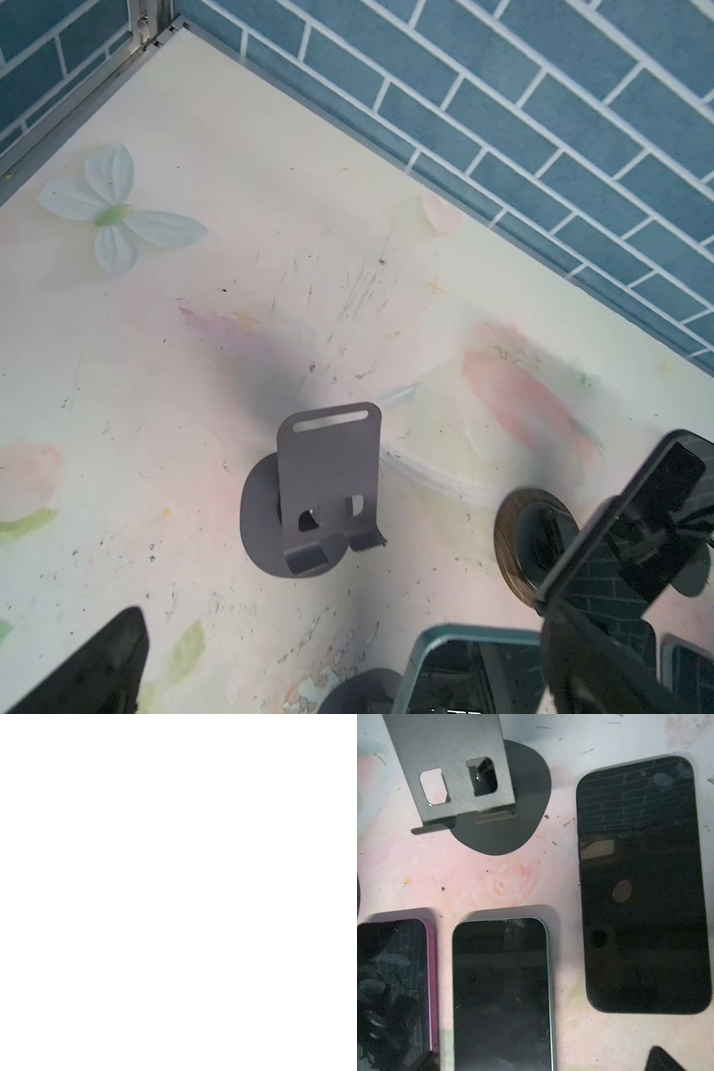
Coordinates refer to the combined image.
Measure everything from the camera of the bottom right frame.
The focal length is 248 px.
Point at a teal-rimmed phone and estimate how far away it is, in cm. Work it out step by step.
Position in the image: (502, 1014)
Edges: (453, 1025), (551, 1023)
Apparent span = sqrt((551 - 453)**2 + (1025 - 1023)**2) = 98 px
Actual span ~ 7.0 cm
Distance = focal length * actual span / apparent span = 248 * 7.0 / 98 = 17.7 cm
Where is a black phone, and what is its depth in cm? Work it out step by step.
Position in the image: (641, 888)
Edges: (632, 763), (650, 1014)
Apparent span = sqrt((650 - 632)**2 + (1014 - 763)**2) = 252 px
Actual span ~ 14.8 cm
Distance = focal length * actual span / apparent span = 248 * 14.8 / 252 = 14.6 cm
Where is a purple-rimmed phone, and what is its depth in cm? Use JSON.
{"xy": [391, 1014], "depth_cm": 18.7}
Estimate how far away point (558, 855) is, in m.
0.177
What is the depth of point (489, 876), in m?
0.188
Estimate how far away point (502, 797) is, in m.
0.136
